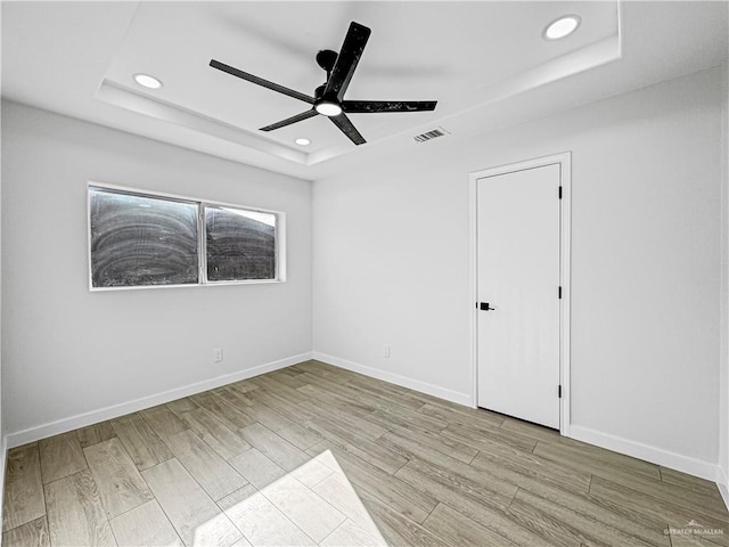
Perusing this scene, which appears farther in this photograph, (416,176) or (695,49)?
(416,176)

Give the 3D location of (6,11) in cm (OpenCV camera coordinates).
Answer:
(-167, -122, 148)

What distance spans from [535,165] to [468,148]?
0.66m

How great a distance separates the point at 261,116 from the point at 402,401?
303 centimetres

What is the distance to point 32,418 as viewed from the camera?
2412 mm

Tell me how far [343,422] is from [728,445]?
8.20 ft

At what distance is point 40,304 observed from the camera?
8.01 feet

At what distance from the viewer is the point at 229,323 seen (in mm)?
3637

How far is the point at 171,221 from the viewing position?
3.20 metres

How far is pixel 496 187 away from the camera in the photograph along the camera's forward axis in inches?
113

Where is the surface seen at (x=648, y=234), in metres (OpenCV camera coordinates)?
(1.96, -0.27, 2.18)

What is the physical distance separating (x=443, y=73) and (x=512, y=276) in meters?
1.72

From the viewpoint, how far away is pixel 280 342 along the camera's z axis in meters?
4.18

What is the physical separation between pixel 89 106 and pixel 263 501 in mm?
3033

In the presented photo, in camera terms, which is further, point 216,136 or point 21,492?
point 216,136

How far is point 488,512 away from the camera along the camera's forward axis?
1.75m

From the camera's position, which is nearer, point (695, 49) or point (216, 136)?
point (695, 49)

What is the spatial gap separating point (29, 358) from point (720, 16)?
15.6 feet

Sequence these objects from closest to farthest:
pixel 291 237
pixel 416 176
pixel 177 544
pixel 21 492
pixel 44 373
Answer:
pixel 177 544
pixel 21 492
pixel 44 373
pixel 416 176
pixel 291 237

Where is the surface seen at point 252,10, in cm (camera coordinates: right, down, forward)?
(-60, -141, 170)

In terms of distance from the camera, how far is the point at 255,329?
3.89 metres

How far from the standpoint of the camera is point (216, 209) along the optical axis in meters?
3.59

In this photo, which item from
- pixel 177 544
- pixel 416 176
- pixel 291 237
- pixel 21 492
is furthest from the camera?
pixel 291 237
